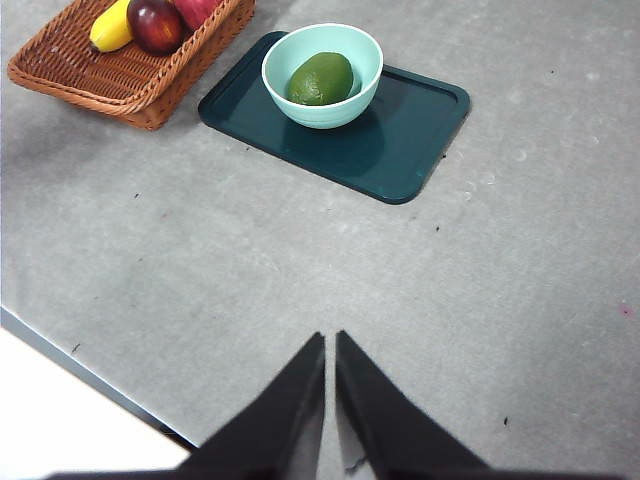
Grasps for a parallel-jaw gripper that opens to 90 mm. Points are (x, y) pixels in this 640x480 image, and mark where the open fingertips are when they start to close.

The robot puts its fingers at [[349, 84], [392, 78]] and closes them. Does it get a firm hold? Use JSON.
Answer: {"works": true}

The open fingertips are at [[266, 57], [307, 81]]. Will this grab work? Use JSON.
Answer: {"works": true}

